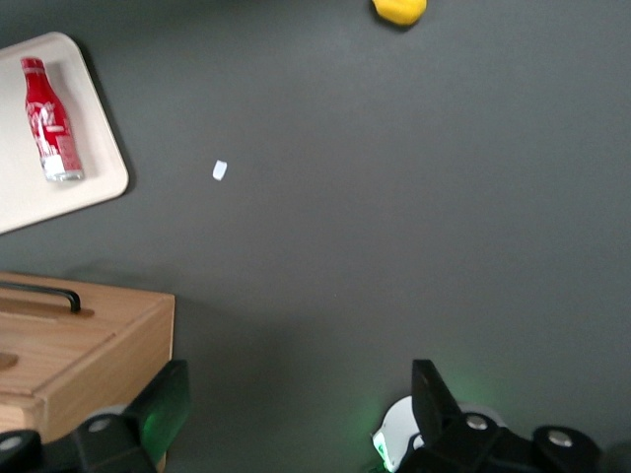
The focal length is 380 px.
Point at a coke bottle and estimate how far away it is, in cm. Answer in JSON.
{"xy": [48, 120], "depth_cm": 58.6}
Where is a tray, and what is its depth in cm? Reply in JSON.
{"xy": [30, 197], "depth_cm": 65.3}
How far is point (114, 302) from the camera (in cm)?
61.1
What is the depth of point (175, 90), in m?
0.620
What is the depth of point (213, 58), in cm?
61.1
